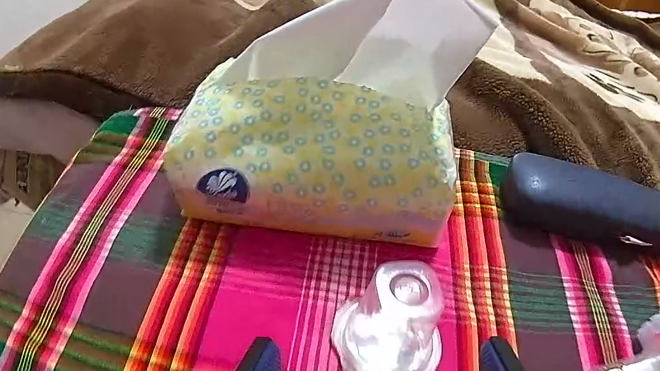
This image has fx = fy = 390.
Width across the tissue pack at [318, 155], please.
Answer: 72 millimeters
Guess how far the plaid cloth is from the lens.
Answer: It's 146 millimeters away.
